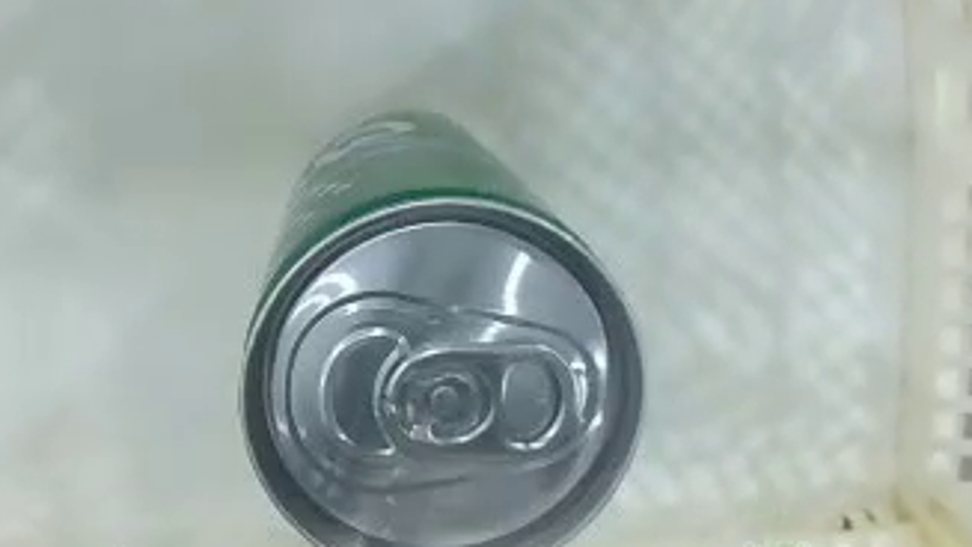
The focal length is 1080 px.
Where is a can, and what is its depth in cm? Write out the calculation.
Position in the image: (441, 382)
Edge pixels: (279, 511), (563, 227)
Apparent size = √((563 − 279)² + (511 − 227)²) = 402 px
Real size ≈ 5.1 cm
Distance = focal length × real size ÷ apparent size = 1080 × 5.1 ÷ 402 = 13.7 cm
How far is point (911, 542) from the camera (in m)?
0.26
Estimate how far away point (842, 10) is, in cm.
24.6
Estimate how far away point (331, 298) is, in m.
0.13
